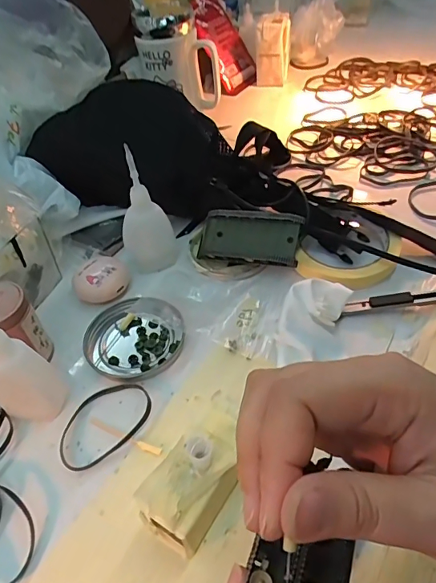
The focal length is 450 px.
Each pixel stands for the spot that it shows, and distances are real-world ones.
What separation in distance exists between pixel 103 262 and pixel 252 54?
0.522 meters

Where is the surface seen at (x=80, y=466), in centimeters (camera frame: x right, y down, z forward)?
(-9.0, 11.4, 29.4)

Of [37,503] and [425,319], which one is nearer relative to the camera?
[37,503]

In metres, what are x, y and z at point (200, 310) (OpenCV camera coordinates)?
(-0.014, 0.015, 0.364)

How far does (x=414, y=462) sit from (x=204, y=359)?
0.198 metres

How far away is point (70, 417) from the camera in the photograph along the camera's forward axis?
0.323 metres

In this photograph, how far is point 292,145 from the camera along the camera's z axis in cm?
56.5

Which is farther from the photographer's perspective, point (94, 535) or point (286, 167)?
point (286, 167)

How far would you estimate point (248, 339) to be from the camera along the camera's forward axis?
1.145 feet

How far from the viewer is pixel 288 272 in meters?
0.400

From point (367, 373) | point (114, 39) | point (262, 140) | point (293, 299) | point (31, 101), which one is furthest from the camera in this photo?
point (114, 39)

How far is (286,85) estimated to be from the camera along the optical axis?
69.9 cm

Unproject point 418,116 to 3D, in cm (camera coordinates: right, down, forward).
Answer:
(24.3, -21.1, 54.6)

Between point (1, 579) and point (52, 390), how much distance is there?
0.110 meters

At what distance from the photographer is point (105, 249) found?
446mm

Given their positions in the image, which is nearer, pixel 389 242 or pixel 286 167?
pixel 389 242

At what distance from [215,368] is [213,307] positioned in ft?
0.186

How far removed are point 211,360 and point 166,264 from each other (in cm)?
12.3

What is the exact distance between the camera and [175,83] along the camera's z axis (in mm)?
569

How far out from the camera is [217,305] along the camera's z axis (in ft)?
1.219

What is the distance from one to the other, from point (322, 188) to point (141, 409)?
1.000 feet

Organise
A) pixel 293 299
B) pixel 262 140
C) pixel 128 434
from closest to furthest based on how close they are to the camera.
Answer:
pixel 128 434 → pixel 293 299 → pixel 262 140

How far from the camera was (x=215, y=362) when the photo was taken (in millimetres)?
334
